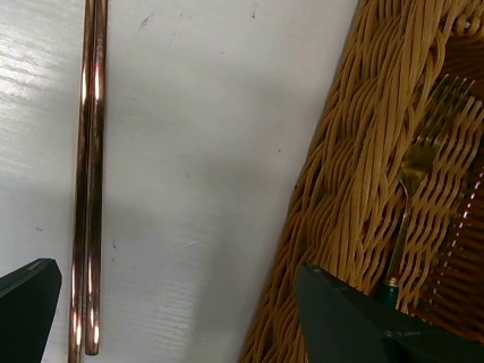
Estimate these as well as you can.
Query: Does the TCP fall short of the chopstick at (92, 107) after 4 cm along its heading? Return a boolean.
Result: True
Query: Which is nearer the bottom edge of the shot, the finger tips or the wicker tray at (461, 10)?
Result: The finger tips.
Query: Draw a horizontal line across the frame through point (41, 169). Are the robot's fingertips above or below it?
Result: Below.
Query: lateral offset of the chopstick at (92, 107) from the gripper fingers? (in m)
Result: 0.038 m left.
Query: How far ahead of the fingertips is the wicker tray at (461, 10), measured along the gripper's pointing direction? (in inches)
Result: Approximately 3.4 in.
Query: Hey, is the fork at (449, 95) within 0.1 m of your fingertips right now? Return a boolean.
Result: False
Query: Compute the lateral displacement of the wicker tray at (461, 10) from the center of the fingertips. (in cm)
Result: 10.8 cm right.
